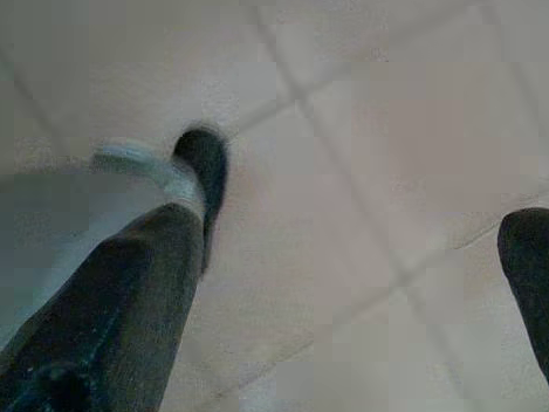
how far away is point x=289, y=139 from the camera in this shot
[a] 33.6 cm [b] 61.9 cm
b
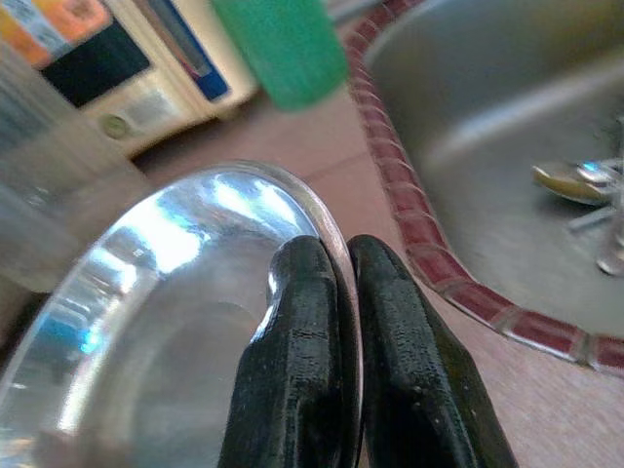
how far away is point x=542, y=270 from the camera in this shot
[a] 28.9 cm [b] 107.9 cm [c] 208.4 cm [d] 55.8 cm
a
